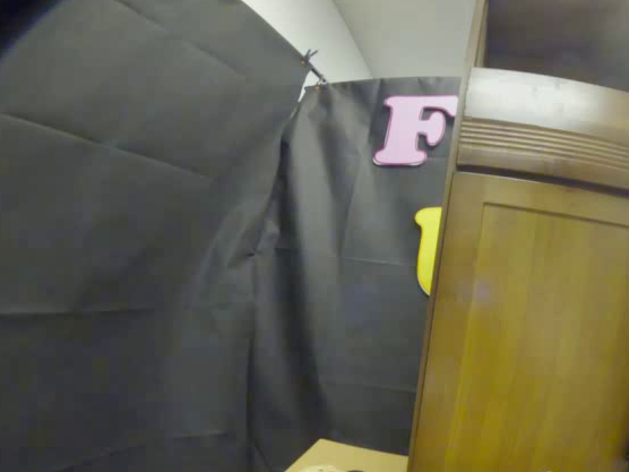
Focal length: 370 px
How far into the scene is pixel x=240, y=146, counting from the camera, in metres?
Around 1.11m.

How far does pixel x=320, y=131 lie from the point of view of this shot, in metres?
It's about 1.21m away.

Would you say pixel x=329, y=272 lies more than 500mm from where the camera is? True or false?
true

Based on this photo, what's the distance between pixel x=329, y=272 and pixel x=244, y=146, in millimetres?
Around 531mm, point to point.

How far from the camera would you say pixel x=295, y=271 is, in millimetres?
1104mm or so.

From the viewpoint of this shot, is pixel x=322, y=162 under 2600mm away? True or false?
true

